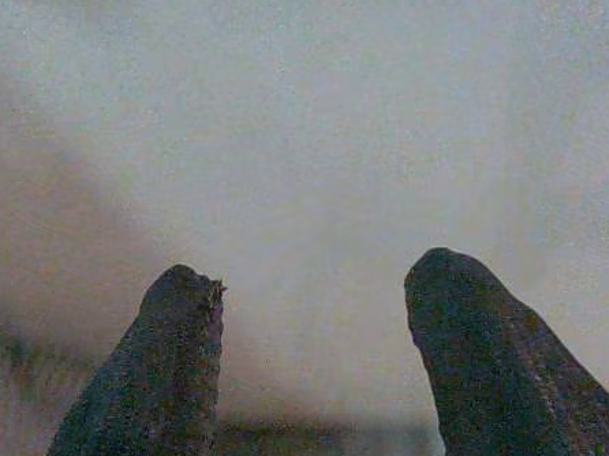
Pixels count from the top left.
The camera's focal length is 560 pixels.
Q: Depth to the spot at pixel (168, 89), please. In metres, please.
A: 0.235
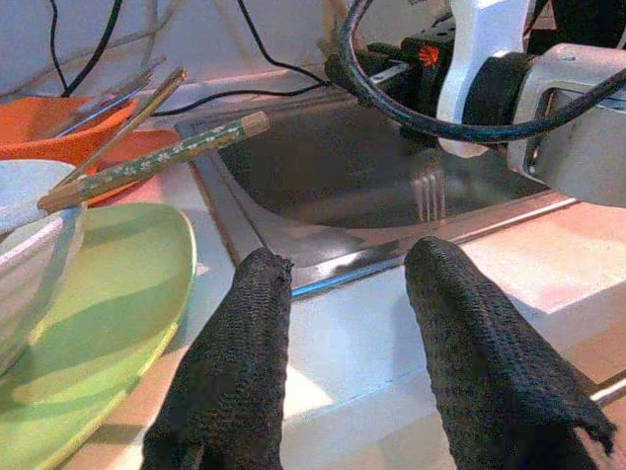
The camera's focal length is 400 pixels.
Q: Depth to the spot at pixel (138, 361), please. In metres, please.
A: 0.171
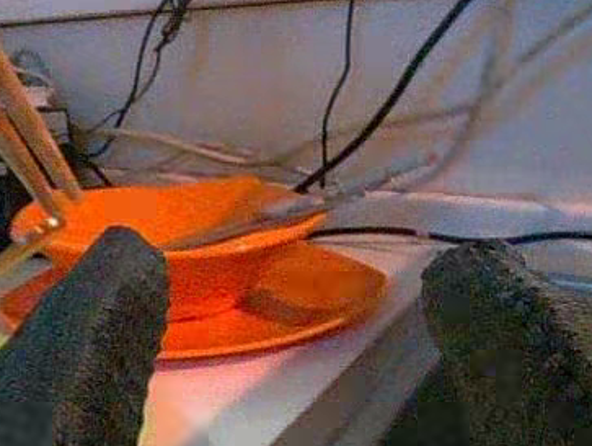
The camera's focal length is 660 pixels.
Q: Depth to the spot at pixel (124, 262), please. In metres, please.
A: 0.094
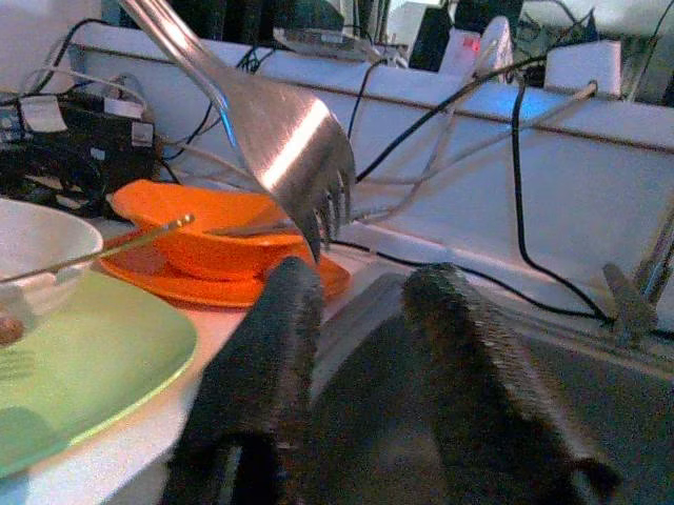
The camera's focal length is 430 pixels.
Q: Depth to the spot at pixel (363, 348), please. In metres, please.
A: 0.336
